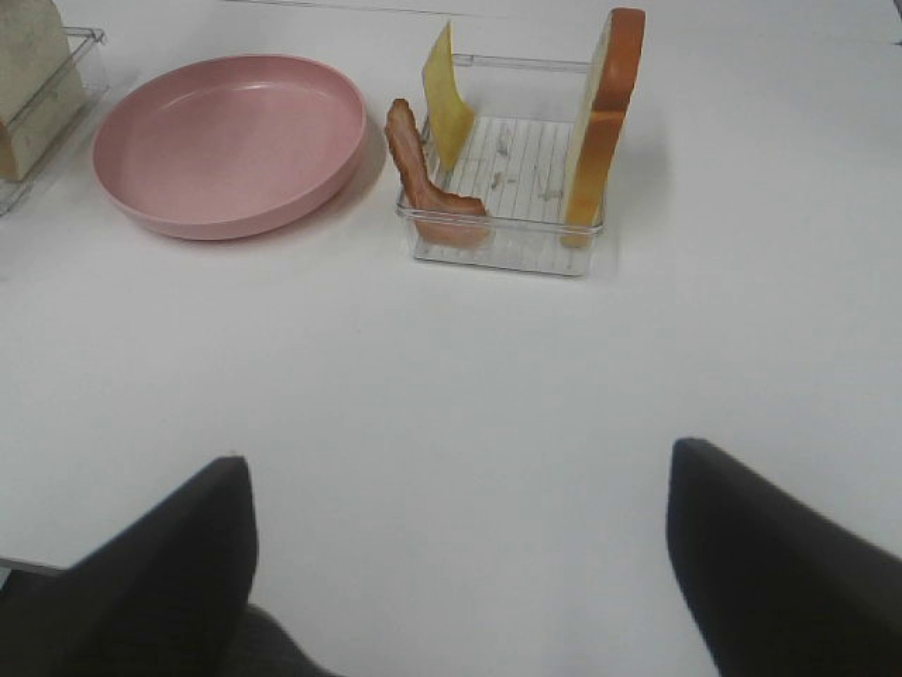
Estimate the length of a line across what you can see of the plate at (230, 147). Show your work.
Physical size ≈ 19.8 cm
Edge pixels: (94, 170), (365, 125)
Apparent size = √((365 - 94)² + (170 - 125)²) = 275 px
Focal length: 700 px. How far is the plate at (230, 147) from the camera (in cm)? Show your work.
Distance = focal length × physical size / apparent size = 700 × 19.8 / 275 = 50.4 cm
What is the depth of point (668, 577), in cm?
34.2
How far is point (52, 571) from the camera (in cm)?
35.8
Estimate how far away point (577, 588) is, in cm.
34.0
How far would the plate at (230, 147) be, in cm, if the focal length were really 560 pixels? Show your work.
Distance = focal length × physical size / apparent size = 560 × 19.8 / 275 = 40.3 cm
